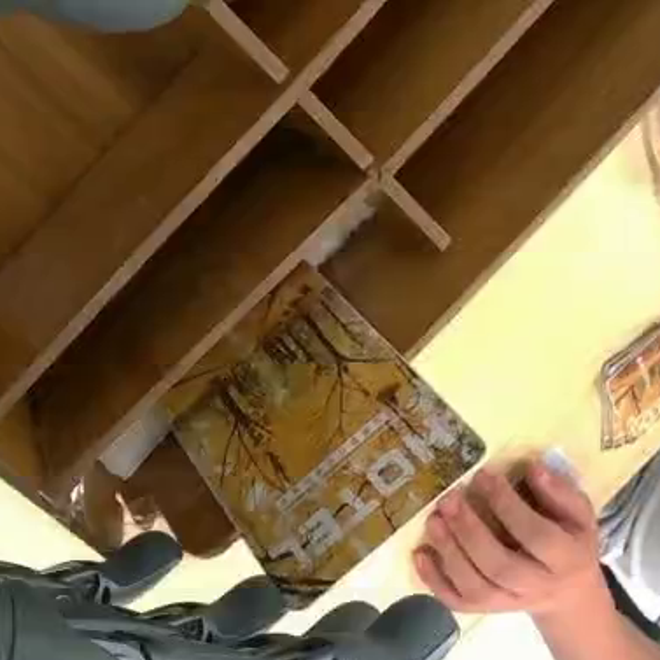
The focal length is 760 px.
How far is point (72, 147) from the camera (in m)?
0.22
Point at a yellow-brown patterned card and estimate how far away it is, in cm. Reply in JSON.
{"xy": [326, 442], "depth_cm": 18.5}
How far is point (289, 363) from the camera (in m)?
0.20
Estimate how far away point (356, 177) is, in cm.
18.1
